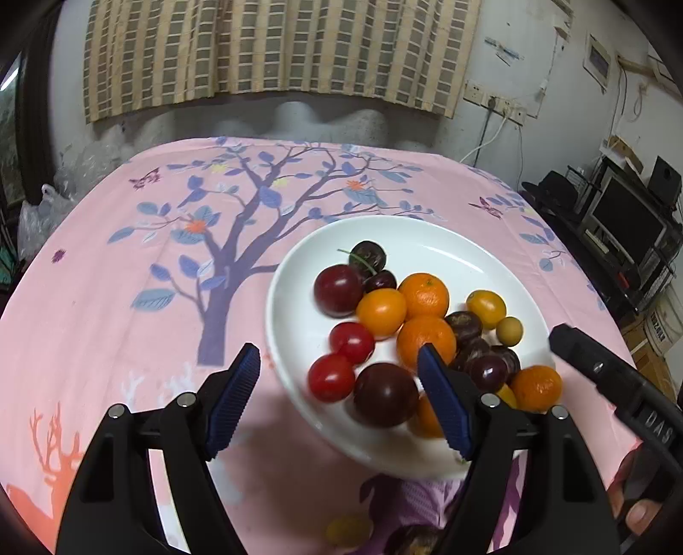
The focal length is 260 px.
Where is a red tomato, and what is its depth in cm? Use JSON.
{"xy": [352, 340], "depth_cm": 16.5}
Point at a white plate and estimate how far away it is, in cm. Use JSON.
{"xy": [297, 328], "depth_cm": 18.9}
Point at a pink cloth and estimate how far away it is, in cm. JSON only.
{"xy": [145, 293], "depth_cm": 19.7}
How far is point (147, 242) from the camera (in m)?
0.24
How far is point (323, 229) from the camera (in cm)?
24.4
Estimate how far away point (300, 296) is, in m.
0.21
